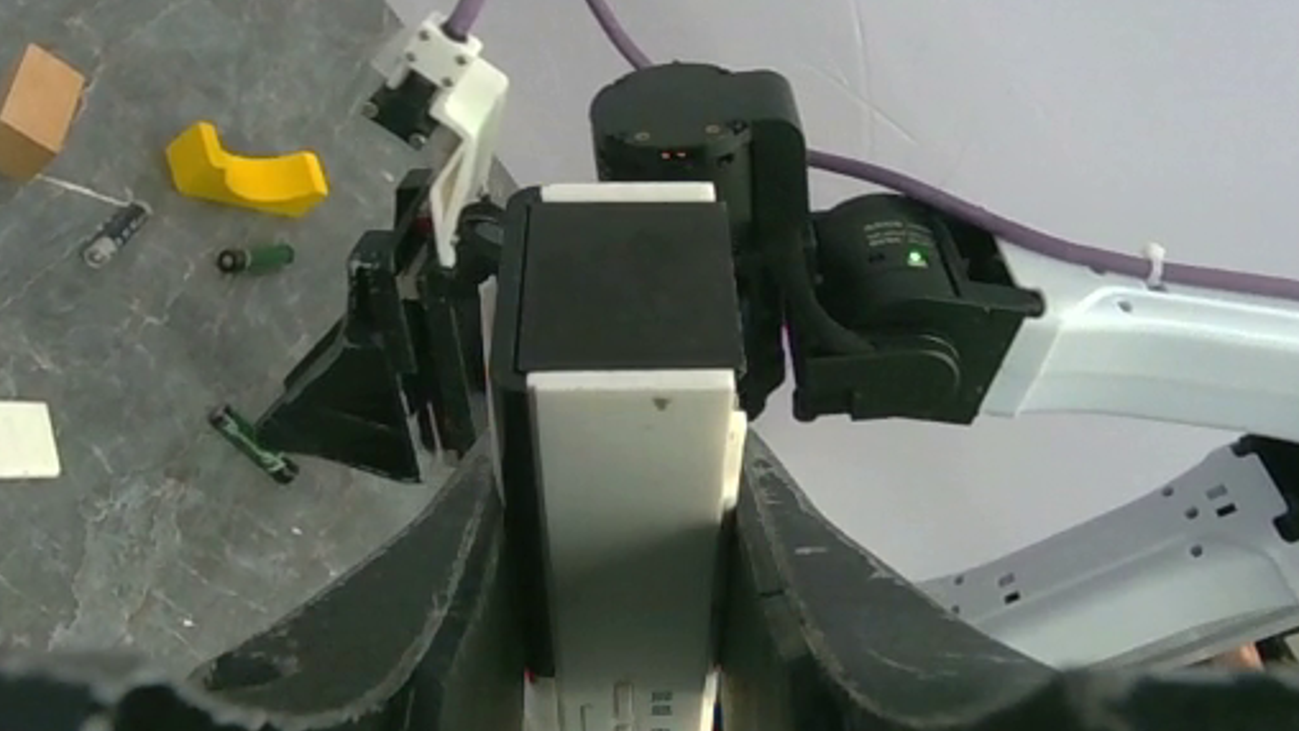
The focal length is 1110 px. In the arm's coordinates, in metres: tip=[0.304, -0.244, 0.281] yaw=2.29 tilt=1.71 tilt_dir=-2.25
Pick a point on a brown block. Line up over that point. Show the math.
Brown block: pixel (29, 108)
Where the gripper would land: below the picture
Error right in the picture ≈ -0.077 m
Error up in the picture ≈ 0.280 m
Picture right, in the arm's axes = (cos(yaw), sin(yaw)) = (cos(2.29), sin(2.29)) = (-0.659, 0.752)
Picture up, in the arm's axes = (-sin(yaw), cos(yaw)) = (-0.752, -0.659)
Move = error right × picture right + error up × picture up = -0.077 × (-0.659, 0.752) + 0.280 × (-0.752, -0.659) = (-0.160, -0.242) m
Target = tip + move = (0.304, -0.244) + (-0.160, -0.242) = (0.144, -0.486) m
Length of the move = √((-0.160)² + (-0.242)²) = 0.290 m
Lined up before moving (within 0.02 m)? 0.290 ≥ 0.02, so no
